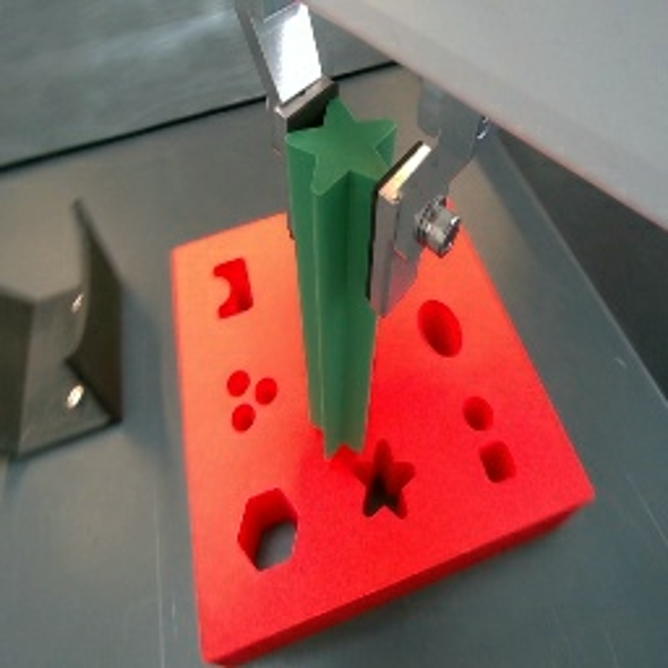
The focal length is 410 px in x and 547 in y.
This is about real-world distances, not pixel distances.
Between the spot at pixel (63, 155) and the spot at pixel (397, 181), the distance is 507 mm.
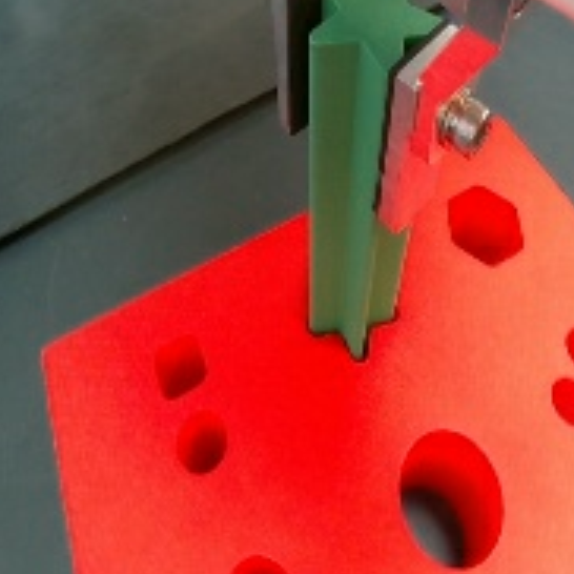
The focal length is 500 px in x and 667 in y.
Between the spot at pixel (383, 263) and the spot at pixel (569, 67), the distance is 266 mm.
